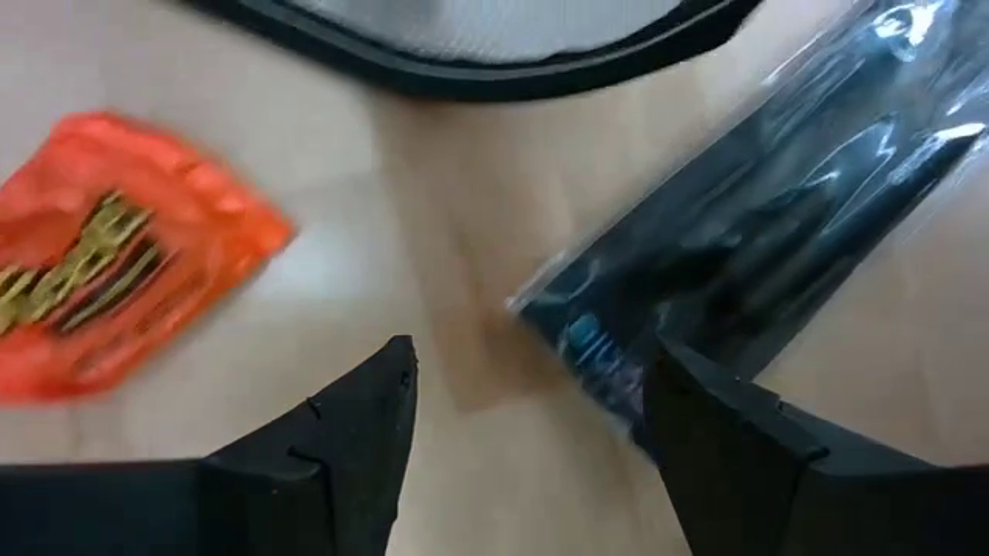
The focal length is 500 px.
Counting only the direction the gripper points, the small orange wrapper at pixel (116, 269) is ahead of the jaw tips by 0.015 m.
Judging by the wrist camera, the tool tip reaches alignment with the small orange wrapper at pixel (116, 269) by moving up.
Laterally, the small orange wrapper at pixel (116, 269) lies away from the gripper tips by 0.099 m to the left.
